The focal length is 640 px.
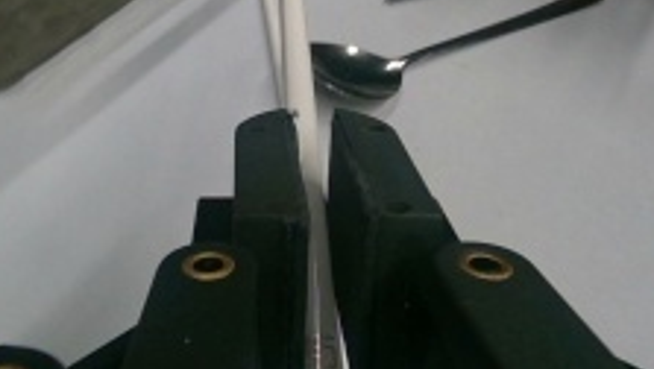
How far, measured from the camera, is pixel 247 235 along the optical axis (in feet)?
0.25

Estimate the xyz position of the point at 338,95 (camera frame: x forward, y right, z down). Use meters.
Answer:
(0.249, 0.004, -0.035)

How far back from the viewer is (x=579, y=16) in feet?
1.03

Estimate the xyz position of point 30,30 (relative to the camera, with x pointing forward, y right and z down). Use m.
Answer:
(0.207, -0.103, -0.053)

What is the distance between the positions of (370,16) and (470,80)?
0.05 metres

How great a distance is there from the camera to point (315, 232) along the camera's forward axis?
0.10 meters

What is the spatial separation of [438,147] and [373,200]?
16.8 cm

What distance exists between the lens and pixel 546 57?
0.29 metres

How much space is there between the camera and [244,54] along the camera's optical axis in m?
0.25

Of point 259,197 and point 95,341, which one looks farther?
point 95,341

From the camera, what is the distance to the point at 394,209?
0.08m

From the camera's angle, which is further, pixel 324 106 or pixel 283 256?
pixel 324 106

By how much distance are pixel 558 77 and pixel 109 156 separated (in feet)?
0.63

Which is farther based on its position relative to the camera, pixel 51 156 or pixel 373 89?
pixel 373 89

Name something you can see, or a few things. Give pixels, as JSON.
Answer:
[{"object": "white chopstick", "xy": [291, 4]}]

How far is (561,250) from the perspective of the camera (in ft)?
0.75

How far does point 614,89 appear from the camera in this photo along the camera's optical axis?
0.29 meters
